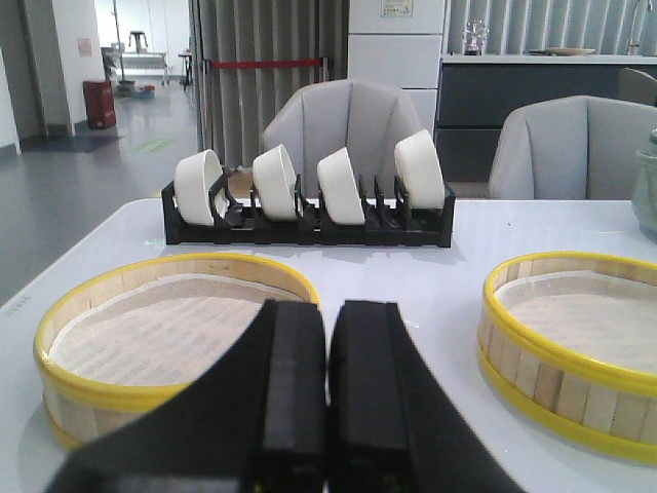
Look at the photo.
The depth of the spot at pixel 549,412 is 37.3cm.
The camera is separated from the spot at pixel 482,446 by 7.3cm.
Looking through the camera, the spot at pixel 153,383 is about 38.1cm away.
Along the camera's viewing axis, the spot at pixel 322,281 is 60.5cm out.
